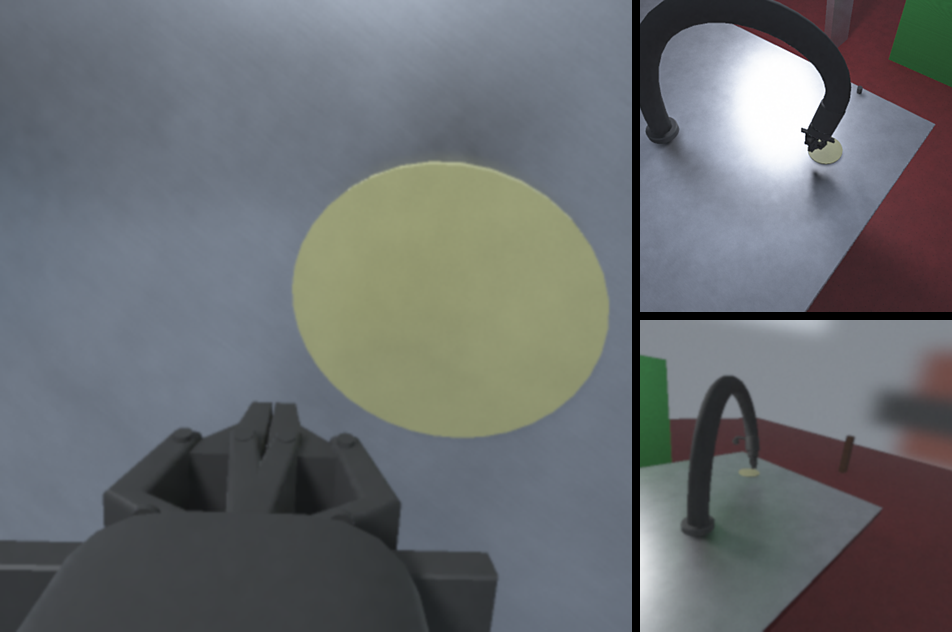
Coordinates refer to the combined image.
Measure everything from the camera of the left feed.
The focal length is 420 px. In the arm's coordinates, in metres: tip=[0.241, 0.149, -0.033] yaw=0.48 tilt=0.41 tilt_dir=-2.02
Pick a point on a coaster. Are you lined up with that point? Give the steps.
Coaster: at (450, 299)
Spot straight below the gripper: (316, 362)
Offset right in the image ≈ 0.045 m
Offset up in the image ≈ 0.041 m
Image right, in the arm's axes = (cos(yaw), sin(yaw)) = (cos(0.48), sin(0.48)) = (0.887, 0.462)
Image up, in the arm's axes = (-sin(yaw), cos(yaw)) = (-0.462, 0.887)
Move = offset right × image right + offset up × image up = 0.045 × (0.887, 0.462) + 0.041 × (-0.462, 0.887) = (0.021, 0.057) m
Goal = tip + move = (0.241, 0.149) + (0.021, 0.057) = (0.262, 0.206) m
Length of the move = √(0.021² + 0.057²) = 0.061 m
Lined up (within 0.02 m)? 0.061 ≥ 0.02, so no
